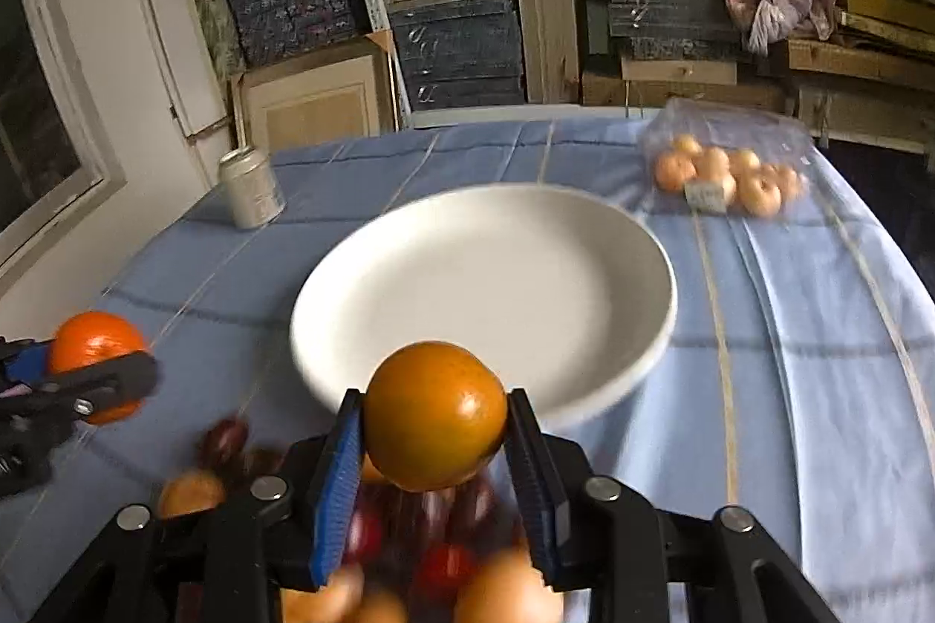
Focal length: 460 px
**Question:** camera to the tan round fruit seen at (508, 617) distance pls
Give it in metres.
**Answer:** Estimated at 0.139 m.

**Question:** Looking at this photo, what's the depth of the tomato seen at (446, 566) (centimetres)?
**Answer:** Estimated at 16.7 cm.

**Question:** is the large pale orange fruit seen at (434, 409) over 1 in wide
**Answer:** yes

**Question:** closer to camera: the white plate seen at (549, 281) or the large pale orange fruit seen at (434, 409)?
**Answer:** The large pale orange fruit is closer.

